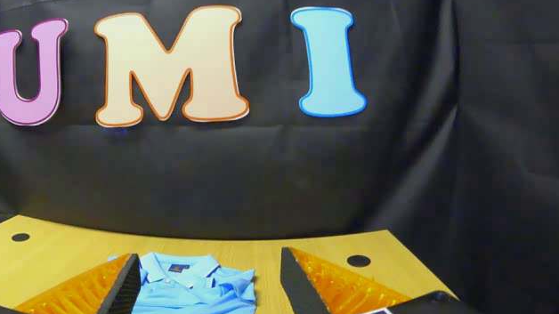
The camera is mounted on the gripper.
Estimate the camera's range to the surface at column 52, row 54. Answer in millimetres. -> 466 mm.
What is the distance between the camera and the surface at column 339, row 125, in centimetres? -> 67.6 cm.
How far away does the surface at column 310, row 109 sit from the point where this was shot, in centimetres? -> 65.7 cm.
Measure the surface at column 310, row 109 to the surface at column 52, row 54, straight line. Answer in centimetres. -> 64.0 cm.
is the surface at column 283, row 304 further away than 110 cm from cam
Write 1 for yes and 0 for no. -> 0
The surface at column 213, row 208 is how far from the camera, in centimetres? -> 66.7 cm.
